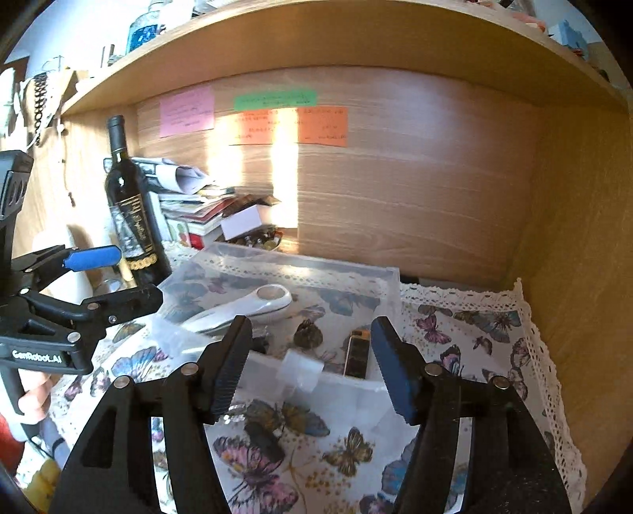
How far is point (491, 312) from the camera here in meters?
0.28

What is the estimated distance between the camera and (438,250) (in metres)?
0.37

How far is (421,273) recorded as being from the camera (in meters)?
0.40

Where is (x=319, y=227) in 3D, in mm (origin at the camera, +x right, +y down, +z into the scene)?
(15, -59, 413)

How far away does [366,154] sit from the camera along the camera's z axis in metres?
0.33

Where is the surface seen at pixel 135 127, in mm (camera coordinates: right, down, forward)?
(-397, -303, 380)

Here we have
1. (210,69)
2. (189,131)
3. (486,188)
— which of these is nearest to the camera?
(210,69)

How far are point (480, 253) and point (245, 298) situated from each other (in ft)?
1.24

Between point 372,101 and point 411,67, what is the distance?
8.2cm

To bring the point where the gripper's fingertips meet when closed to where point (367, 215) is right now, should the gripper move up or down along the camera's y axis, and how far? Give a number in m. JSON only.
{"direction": "up", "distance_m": 0.112}

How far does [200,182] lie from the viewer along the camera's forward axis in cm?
38.8

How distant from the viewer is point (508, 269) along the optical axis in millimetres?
322

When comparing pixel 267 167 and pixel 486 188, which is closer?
pixel 486 188

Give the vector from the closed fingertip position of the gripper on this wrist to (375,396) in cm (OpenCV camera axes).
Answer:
(4.5, 6.1, 2.4)

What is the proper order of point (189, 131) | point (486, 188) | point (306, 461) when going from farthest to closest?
1. point (189, 131)
2. point (486, 188)
3. point (306, 461)

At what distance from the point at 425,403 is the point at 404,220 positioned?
0.34m

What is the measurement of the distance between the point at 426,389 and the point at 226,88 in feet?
1.51

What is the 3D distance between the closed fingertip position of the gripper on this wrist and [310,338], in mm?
147

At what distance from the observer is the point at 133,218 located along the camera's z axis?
279 mm

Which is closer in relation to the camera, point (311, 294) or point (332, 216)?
point (311, 294)

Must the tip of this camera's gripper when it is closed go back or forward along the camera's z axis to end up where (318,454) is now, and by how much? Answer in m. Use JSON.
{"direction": "forward", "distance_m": 0.028}

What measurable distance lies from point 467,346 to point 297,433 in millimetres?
224

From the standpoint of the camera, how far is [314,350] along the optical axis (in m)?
0.26

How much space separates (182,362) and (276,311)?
0.13m

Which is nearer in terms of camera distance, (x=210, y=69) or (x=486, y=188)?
(x=210, y=69)

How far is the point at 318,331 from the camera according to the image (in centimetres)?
27.4

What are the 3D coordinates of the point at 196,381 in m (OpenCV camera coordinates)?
(-0.038, 0.040, 0.067)
